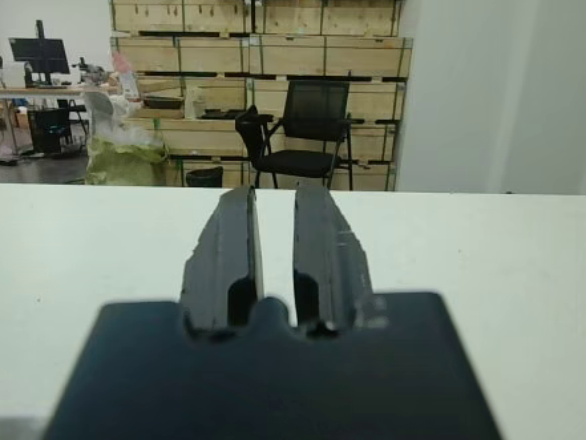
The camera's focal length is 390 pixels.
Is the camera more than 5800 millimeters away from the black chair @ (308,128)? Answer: no
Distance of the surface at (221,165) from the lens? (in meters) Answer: about 2.558 meters
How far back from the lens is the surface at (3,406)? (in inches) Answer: about 9.4 inches
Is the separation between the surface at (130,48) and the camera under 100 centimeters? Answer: no
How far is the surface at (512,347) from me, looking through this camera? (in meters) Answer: about 0.311 meters
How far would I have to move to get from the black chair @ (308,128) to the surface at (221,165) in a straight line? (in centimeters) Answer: about 63.5 centimeters
